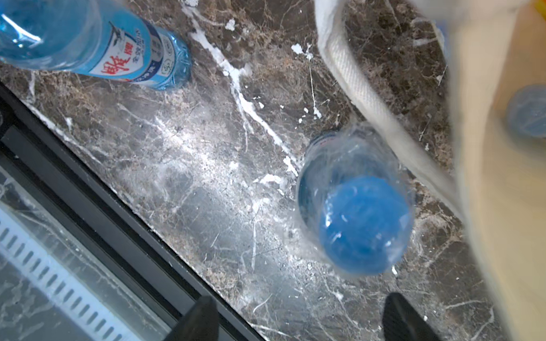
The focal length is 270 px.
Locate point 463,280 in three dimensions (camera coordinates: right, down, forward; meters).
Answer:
(0.187, 0.100, 0.250)

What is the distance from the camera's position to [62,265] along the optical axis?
305mm

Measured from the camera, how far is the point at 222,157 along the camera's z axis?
265 mm

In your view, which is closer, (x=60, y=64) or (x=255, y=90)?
(x=60, y=64)

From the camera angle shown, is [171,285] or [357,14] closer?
[357,14]

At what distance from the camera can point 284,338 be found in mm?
288

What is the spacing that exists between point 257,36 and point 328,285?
0.766 ft

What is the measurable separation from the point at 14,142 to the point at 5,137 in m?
0.010

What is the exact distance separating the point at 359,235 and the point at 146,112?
246 mm

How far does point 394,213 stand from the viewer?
0.271 feet

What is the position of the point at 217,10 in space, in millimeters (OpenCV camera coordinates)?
(-49, -135, 243)

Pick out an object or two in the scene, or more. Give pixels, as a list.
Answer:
- small water bottle [357,217]
- rope handle [342,54]

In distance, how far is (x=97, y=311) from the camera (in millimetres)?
309

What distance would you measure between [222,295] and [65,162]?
0.655 feet

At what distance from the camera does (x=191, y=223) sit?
281 mm

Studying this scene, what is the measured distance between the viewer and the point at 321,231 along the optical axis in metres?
0.089

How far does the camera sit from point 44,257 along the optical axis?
0.307m

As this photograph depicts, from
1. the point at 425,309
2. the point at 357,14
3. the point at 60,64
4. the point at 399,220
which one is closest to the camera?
the point at 399,220
